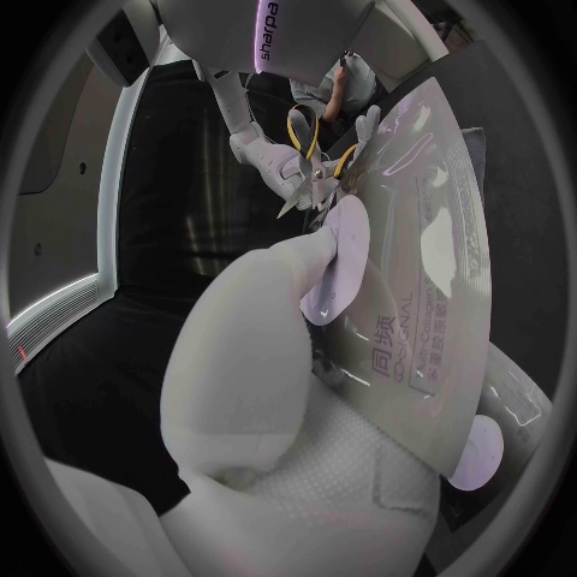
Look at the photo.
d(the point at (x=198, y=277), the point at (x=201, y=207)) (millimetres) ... 479
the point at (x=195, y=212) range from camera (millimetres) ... 1129
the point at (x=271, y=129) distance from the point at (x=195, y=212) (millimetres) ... 793
